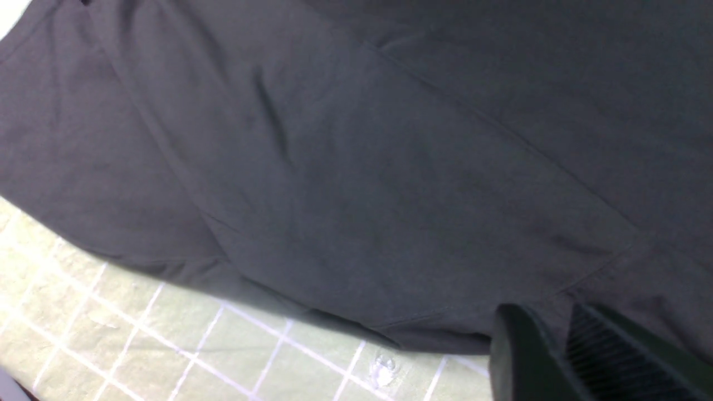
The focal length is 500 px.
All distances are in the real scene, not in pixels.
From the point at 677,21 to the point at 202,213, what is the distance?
0.345 metres

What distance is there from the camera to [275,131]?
14.54 inches

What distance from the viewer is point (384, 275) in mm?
324

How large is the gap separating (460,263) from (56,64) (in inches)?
14.88

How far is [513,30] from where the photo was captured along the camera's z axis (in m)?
0.352

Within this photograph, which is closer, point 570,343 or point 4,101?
point 570,343

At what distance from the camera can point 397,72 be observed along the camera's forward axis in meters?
0.361

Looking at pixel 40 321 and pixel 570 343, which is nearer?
pixel 570 343

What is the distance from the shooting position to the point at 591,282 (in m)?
0.299

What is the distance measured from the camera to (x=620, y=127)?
31.9 cm

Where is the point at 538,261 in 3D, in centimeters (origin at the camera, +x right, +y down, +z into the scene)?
(10.4, 3.1, 30.8)

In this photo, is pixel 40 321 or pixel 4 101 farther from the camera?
pixel 4 101

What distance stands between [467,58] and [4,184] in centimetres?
37.4

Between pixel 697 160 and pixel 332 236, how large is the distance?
229 mm

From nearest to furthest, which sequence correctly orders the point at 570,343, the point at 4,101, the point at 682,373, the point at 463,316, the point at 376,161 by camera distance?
1. the point at 682,373
2. the point at 570,343
3. the point at 463,316
4. the point at 376,161
5. the point at 4,101

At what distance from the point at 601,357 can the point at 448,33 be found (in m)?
0.311

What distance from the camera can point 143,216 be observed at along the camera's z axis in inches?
14.64

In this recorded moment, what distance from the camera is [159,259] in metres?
0.361

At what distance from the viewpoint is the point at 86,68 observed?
0.424 meters

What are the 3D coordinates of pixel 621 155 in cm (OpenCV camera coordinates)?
(15.8, -3.4, 31.5)

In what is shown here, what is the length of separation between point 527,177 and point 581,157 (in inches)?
1.38

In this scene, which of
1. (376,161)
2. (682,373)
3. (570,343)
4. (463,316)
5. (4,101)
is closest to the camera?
(682,373)

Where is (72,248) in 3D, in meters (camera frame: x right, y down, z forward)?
(-0.220, 0.029, 0.380)
